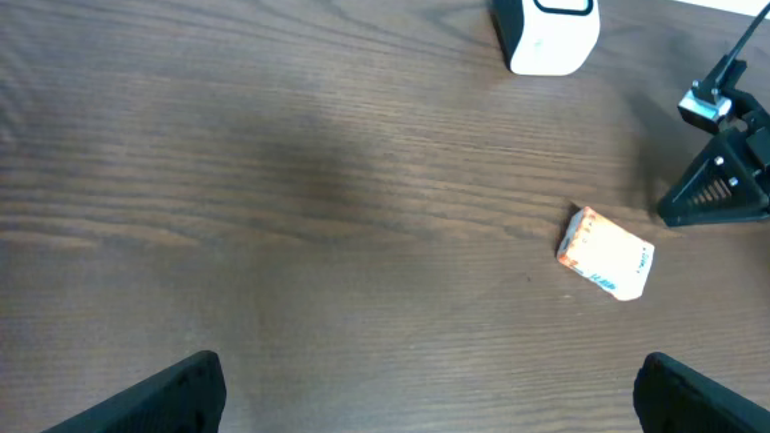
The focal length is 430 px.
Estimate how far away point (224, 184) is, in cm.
32.4
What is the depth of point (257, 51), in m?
0.38
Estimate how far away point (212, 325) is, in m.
0.29
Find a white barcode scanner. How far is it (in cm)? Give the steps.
Location: (546, 11)
Opposite edges: (497, 29), (598, 29)
Size in pixels = 598 − 497 = 101 px
Actual size ≈ 10.2 cm
Depth = focal length × actual size ÷ size in pixels = 430 × 10.2 ÷ 101 = 43.4 cm
